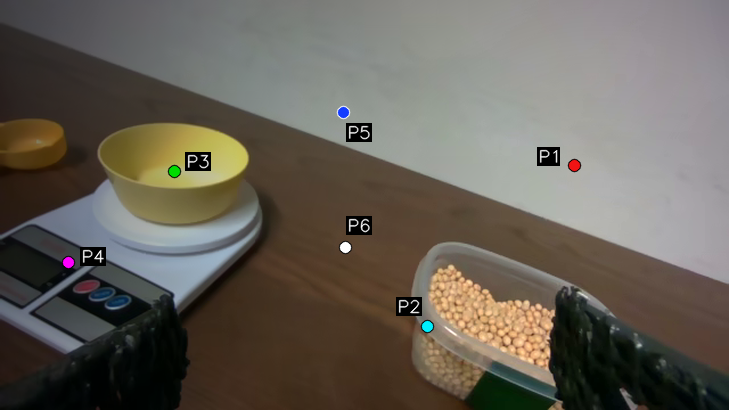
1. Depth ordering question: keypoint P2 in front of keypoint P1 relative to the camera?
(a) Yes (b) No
a
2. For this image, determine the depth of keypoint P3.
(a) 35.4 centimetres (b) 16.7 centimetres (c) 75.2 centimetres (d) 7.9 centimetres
a
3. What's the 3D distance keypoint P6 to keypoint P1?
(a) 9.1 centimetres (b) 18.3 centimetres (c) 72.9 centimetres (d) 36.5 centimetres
d
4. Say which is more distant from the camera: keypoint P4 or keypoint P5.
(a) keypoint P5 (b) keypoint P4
a
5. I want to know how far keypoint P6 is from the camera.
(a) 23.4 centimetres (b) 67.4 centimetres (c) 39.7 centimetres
c
